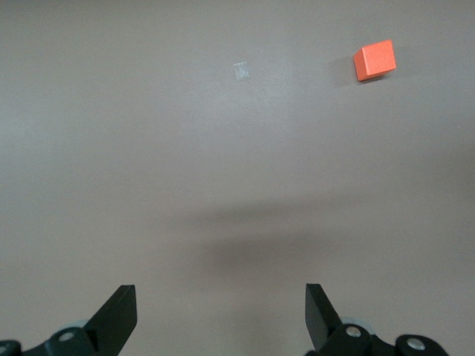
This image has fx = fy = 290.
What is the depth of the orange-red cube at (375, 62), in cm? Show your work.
True span ~ 5.4 cm
Opposite edges: (370, 45), (379, 76)
Apparent span = sqrt((379 - 370)**2 + (76 - 45)**2) = 32 px
Distance = focal length * true span / apparent span = 290 * 5.4 / 32 = 48.9 cm
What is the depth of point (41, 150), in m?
0.591
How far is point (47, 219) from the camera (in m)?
0.614
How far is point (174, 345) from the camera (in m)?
0.639
